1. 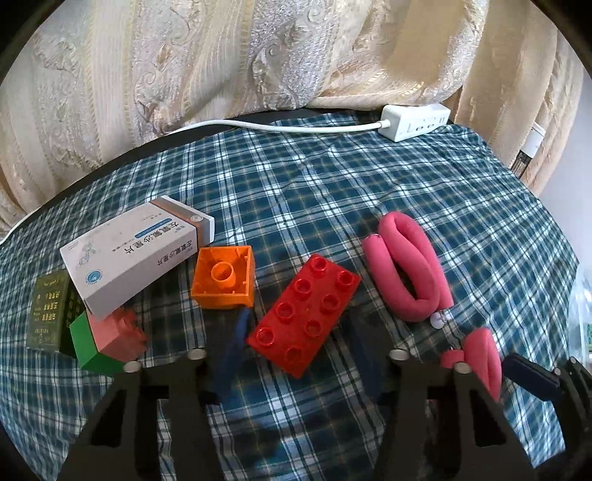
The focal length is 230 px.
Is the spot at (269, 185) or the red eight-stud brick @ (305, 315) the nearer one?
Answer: the red eight-stud brick @ (305, 315)
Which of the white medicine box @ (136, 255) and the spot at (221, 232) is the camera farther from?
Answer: the spot at (221, 232)
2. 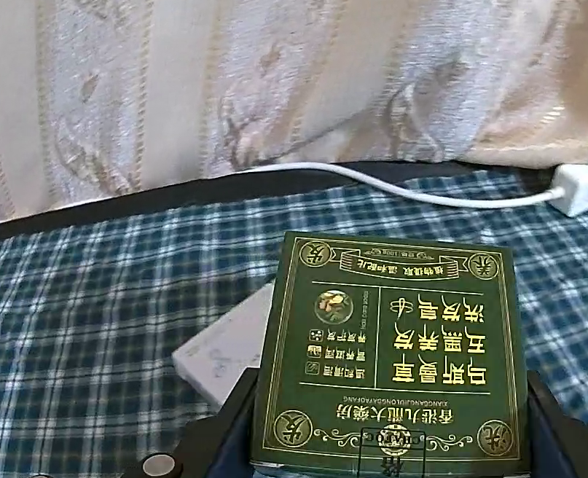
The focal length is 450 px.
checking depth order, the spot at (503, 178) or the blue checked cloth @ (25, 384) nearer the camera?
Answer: the blue checked cloth @ (25, 384)
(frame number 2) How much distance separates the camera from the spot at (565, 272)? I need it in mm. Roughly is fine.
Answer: 309mm
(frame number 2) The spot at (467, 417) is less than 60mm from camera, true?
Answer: nope
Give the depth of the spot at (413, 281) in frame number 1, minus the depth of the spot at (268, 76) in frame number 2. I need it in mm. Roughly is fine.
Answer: -252mm
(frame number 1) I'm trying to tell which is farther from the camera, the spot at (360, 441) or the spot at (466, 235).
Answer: the spot at (466, 235)
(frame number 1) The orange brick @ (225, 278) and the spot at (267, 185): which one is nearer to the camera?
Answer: the orange brick @ (225, 278)
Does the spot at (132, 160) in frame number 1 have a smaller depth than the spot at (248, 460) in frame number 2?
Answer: nope
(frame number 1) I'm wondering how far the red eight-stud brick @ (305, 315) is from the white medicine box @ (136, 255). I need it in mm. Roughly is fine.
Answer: 96mm
